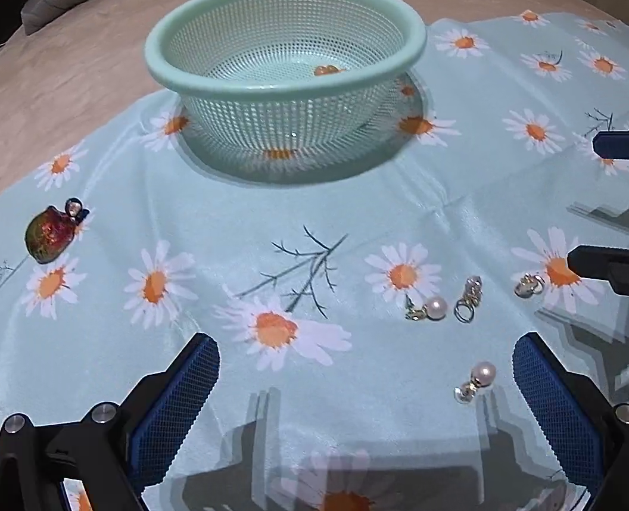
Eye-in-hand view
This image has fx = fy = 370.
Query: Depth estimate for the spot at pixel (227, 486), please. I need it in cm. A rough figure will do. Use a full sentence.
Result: From where the picture was taken, the spot at pixel (227, 486) is about 14 cm away.
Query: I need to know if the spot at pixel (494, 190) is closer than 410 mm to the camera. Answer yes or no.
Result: yes
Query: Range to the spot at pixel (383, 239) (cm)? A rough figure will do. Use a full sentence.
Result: From the lens, the spot at pixel (383, 239) is about 21 cm away.
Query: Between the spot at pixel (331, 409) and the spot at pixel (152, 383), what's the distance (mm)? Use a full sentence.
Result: The distance of the spot at pixel (331, 409) from the spot at pixel (152, 383) is about 95 mm.
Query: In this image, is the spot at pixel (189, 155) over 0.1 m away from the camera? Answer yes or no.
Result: yes
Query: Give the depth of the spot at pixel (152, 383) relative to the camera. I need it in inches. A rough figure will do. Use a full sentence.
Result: The distance between the lens and the spot at pixel (152, 383) is 3 in.
